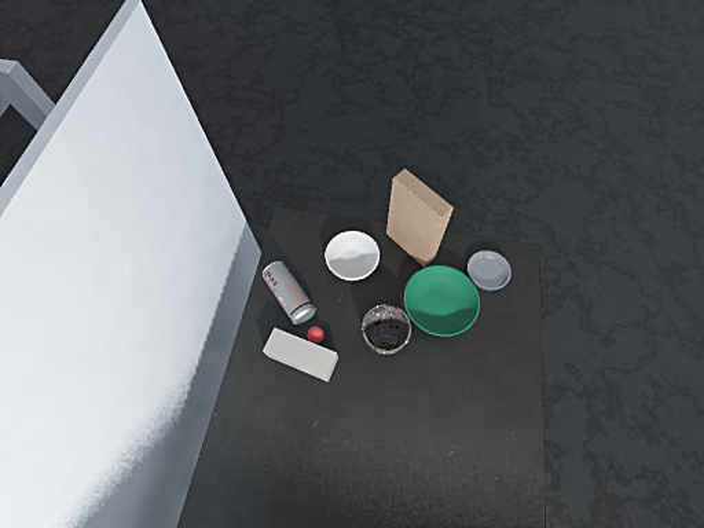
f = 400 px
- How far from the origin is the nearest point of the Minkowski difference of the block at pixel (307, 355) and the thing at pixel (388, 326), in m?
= 0.058
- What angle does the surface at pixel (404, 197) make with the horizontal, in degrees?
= 89
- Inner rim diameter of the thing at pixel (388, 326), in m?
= 0.086
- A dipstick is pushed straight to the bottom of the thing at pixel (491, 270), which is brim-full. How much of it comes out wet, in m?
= 0.016
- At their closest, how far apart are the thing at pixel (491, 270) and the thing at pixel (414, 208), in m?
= 0.071
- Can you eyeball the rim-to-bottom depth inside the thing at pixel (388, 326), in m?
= 0.063
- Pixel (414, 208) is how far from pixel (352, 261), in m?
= 0.207
